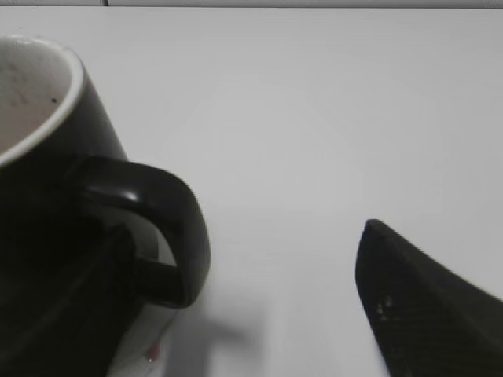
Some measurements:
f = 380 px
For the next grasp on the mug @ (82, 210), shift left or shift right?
Left.
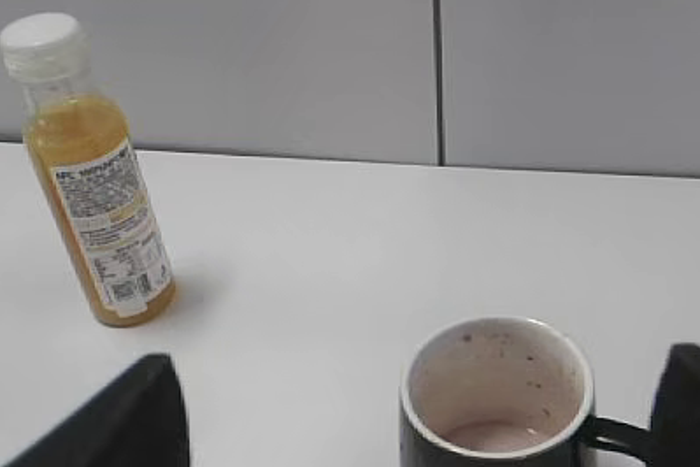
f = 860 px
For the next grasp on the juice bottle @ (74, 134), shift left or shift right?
Left.
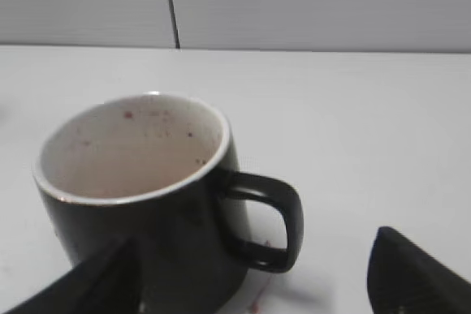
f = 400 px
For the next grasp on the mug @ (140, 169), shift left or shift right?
Left.
